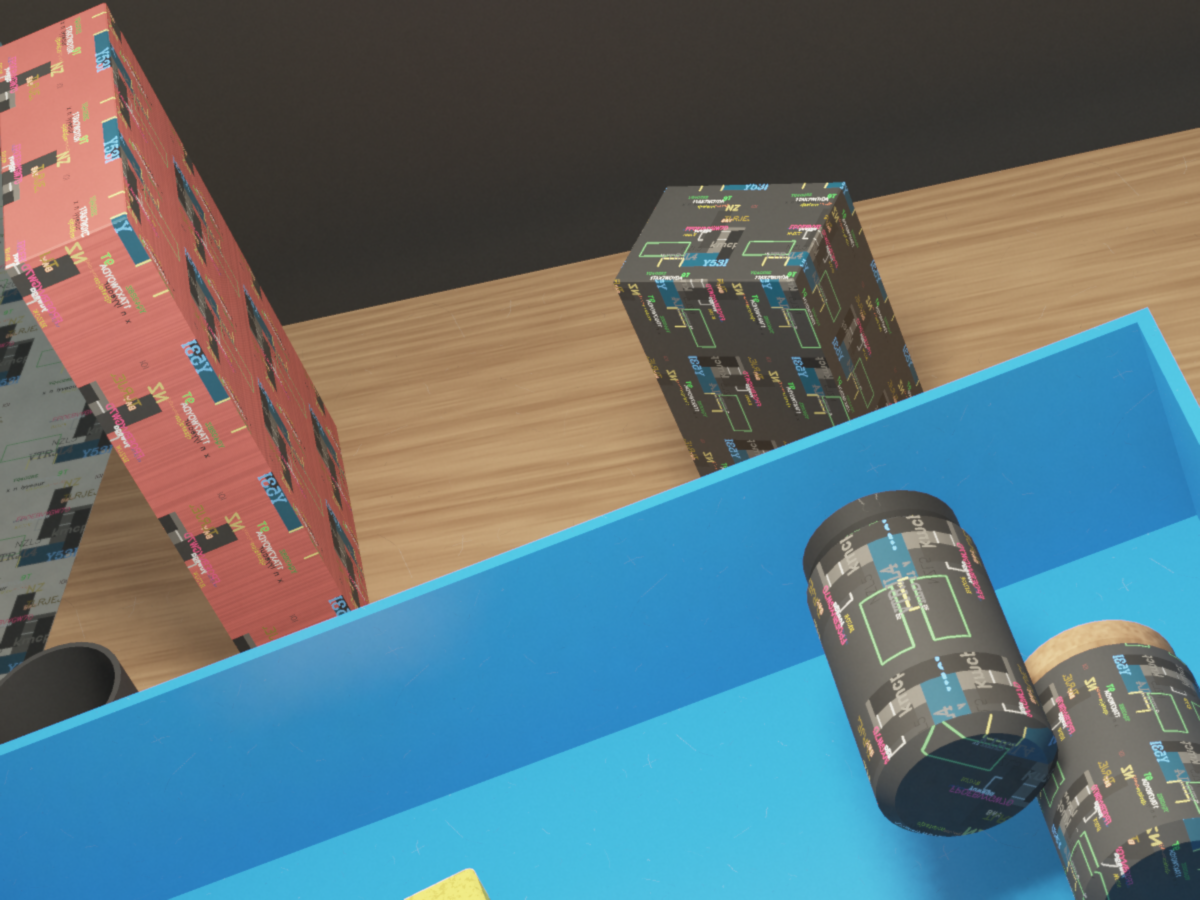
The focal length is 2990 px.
Estimate depth: the box at 171,334. Report lengths in cm. Return JSON.
=> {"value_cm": 134}
What's the distance to the jar at 1122,762 from the camera position (cm)? Return JSON.
=> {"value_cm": 115}
From where this photo was taken, how far away is the spot at pixel 1115,527 (cm)? Return JSON.
=> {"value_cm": 134}
Could you estimate how far the spot at pixel 1094,527 is from the camera (cm)? Return JSON.
=> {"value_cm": 134}
depth from camera for the spot at pixel 1154,661
Report lengths in cm. Return JSON.
=> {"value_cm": 119}
